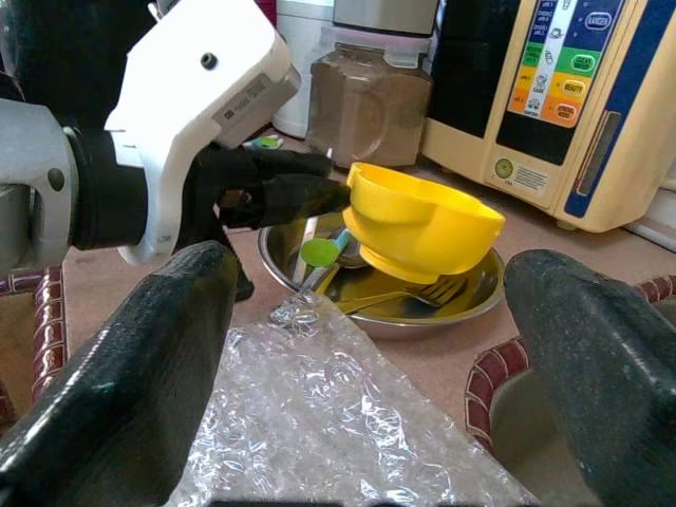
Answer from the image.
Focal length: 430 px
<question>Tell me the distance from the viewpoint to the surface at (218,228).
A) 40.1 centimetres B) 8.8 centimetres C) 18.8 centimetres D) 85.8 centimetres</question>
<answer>C)</answer>
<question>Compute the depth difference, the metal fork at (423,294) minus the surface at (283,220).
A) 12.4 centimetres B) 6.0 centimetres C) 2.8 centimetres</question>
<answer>B)</answer>
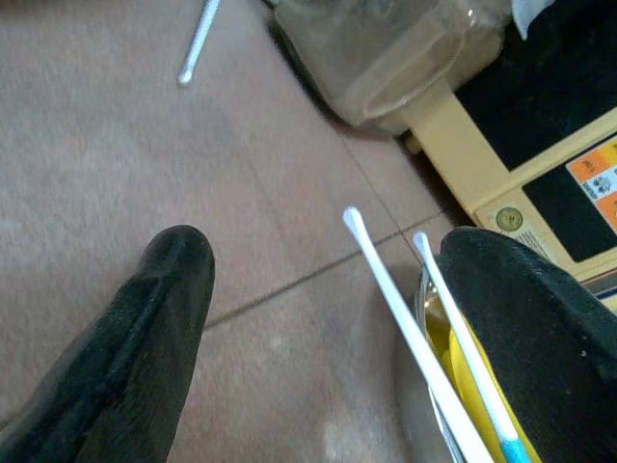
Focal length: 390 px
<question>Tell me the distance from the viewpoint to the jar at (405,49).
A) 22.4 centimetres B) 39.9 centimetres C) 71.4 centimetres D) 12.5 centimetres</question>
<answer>A)</answer>
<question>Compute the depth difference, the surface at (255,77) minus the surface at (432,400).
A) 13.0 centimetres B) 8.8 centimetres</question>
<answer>B)</answer>
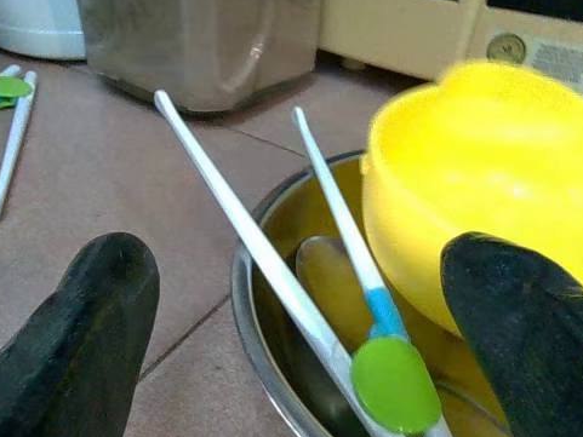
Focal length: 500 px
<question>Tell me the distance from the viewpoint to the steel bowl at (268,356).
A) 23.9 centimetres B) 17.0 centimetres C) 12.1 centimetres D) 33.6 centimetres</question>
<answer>C)</answer>
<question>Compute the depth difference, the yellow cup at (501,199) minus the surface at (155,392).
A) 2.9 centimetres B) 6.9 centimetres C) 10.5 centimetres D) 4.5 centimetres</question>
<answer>D)</answer>
